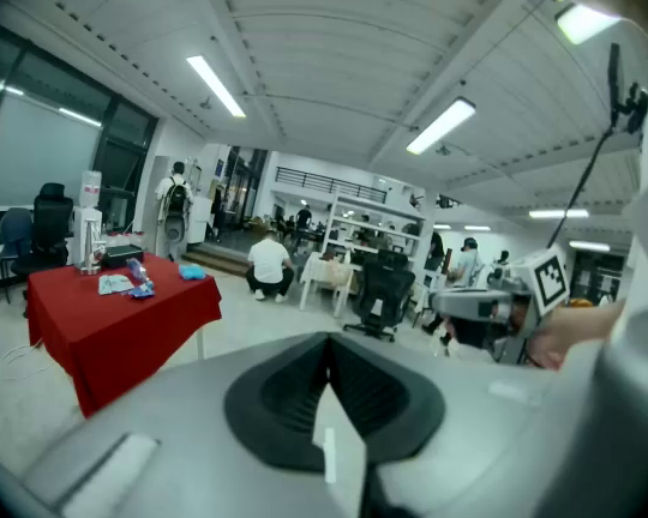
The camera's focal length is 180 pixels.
How far away does point <210, 228> sit from the point where this was shot (metres)?

4.26 m.

How far away does point <351, 113> sit from the point where this was shot (metres)?

2.17 m.

How far away does point <346, 303> sit from the point where this was shot (metres)?

3.16 m.

How far away does point <384, 148> sit from the point where this was shot (metres)?

2.61 m.

How far away does point <313, 272> sit from the point where this was shot (metres)?

2.46 m.

How far away does point <333, 151> sit from the point where this was shot (metres)?

3.51 m.

